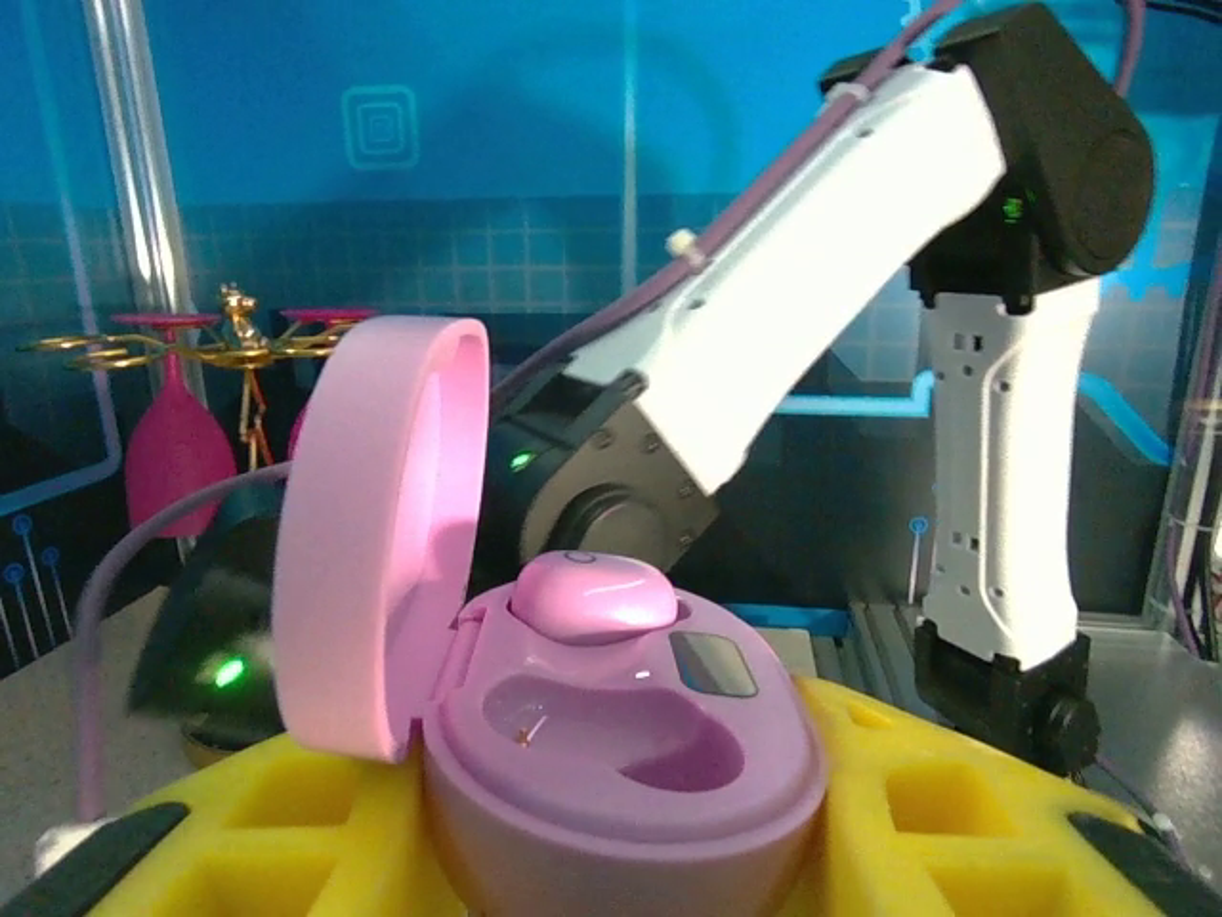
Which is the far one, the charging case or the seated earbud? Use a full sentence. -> Comparing the seated earbud and the charging case, the more distant object is the seated earbud.
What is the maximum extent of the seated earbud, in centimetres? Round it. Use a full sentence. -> The object referred to as the seated earbud is roughly 2 cm long.
